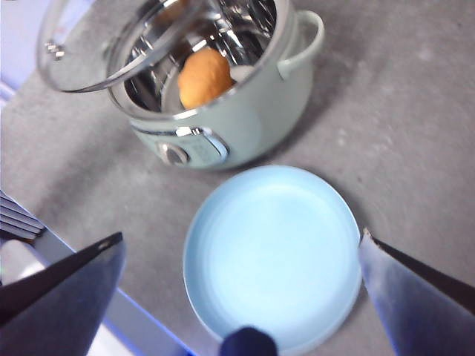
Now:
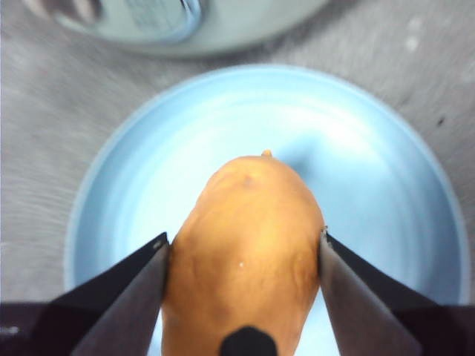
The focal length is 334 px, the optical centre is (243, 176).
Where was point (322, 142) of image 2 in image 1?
[296, 198]
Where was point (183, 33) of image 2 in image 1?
[222, 160]
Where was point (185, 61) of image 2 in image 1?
[230, 170]
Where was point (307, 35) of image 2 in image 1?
[288, 147]
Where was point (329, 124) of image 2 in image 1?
[298, 189]
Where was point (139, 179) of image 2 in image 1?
[210, 228]
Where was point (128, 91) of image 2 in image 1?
[204, 189]
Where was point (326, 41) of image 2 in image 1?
[297, 148]
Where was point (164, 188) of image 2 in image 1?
[222, 232]
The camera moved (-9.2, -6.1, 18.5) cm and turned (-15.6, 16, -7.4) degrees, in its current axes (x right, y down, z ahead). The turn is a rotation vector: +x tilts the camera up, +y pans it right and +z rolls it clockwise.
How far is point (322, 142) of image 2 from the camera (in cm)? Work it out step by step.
Match in image 1: (296, 198)
Lens distortion: small
With the camera's turn undone = (296, 198) rotated by (15.6, -16, 7.4) degrees = (205, 106)
Shift in x = 205 - 322 = -117 px
Pixels from centre = 205 - 243 = -38 px
Depth = (focal length * move right - pixels from centre * move ahead) / shift = (334 * (-9.2) - (-38) * 18.5) / (-117) = (-3072.8 - (-703)) / (-117) = -2369.8 / (-117) = 20.3 cm
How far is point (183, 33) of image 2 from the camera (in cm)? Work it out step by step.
Match in image 1: (222, 160)
Lens distortion: small
With the camera's turn undone = (222, 160) rotated by (15.6, -16, 7.4) degrees = (129, 51)
Shift in x = 129 - 183 = -54 px
Pixels from centre = 129 - 243 = -114 px
Depth = (focal length * move right - pixels from centre * move ahead) / shift = (334 * (-9.2) - (-114) * 18.5) / (-54) = (-3072.8 - (-2109)) / (-54) = -963.8 / (-54) = 17.8 cm
